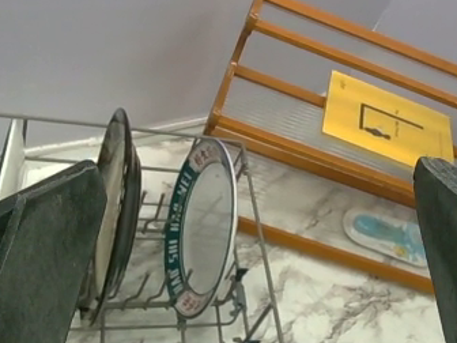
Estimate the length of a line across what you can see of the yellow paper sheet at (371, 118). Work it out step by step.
Real size ≈ 21.2 cm
Edges: (327, 101), (451, 149)
Size in the image = sqrt((451 - 327)^2 + (149 - 101)^2) = 133 px
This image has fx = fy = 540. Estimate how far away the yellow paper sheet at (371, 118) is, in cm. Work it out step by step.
Distance = focal length * real size / size in the image = 540 * 21.2 / 133 = 86.1 cm
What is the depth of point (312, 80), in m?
0.925
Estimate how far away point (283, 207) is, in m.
0.853
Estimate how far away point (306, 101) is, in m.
0.821
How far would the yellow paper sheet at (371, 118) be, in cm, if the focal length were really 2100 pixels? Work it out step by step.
Distance = focal length * real size / size in the image = 2100 * 21.2 / 133 = 334.7 cm
